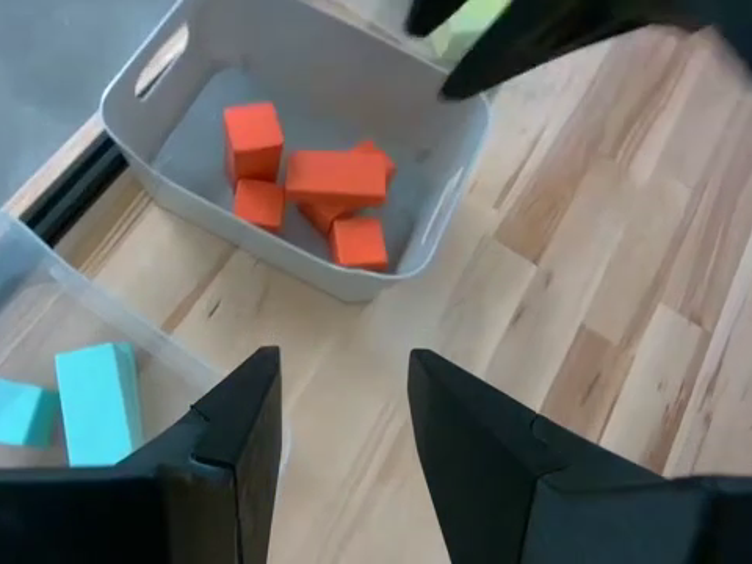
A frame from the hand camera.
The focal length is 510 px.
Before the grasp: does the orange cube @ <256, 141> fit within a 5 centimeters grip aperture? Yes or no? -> Yes
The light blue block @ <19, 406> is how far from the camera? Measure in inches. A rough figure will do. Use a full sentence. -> Along the camera's viewing axis, the light blue block @ <19, 406> is 10 inches out.
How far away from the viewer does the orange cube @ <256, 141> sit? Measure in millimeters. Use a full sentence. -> In this image, the depth of the orange cube @ <256, 141> is roughly 290 millimeters.
